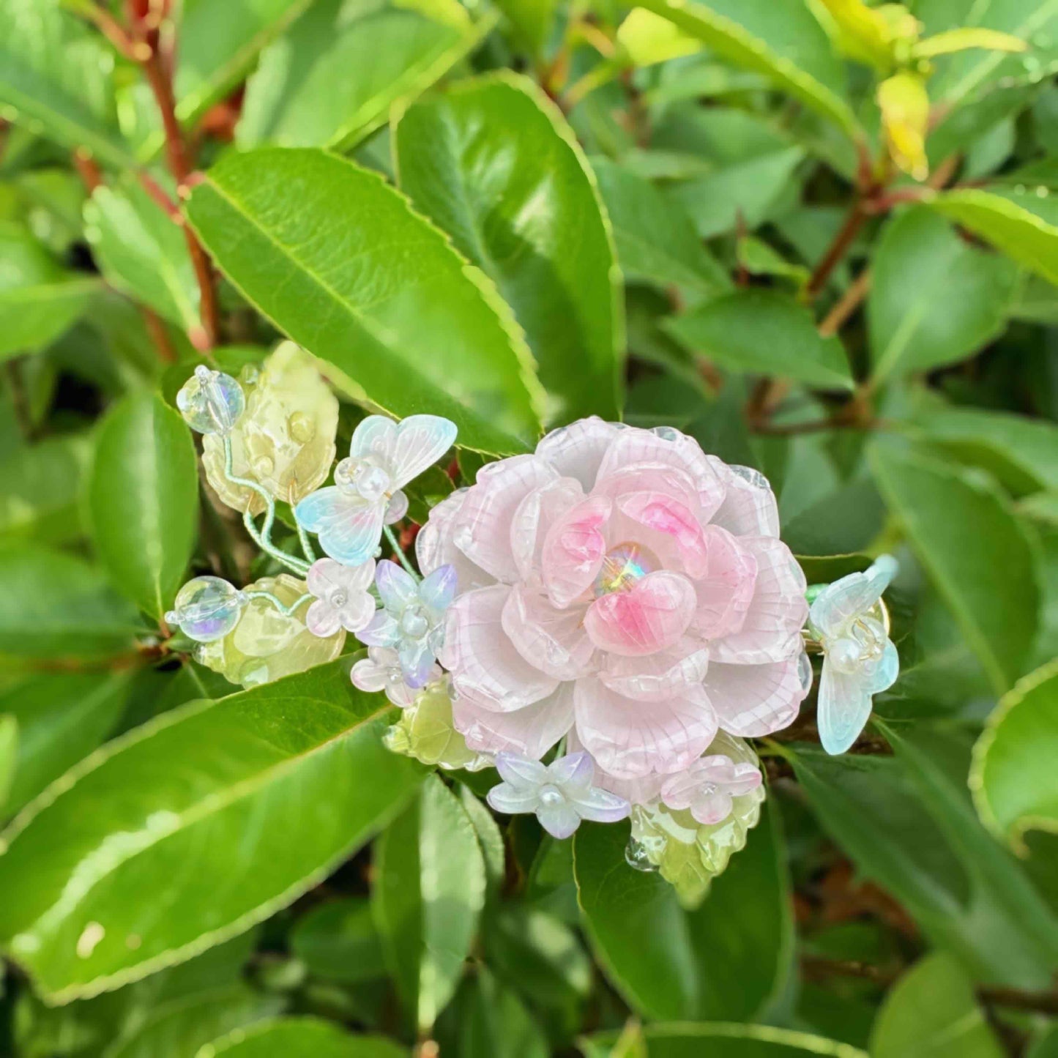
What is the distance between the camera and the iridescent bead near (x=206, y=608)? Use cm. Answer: 18.2
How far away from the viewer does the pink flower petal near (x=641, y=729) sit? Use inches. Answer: 6.5
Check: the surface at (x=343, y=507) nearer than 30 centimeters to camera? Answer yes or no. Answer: Yes.
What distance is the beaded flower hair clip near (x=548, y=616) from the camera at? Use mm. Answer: 169
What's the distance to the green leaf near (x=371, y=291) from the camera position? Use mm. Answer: 216
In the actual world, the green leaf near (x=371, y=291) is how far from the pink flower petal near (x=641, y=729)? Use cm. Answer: 8.4
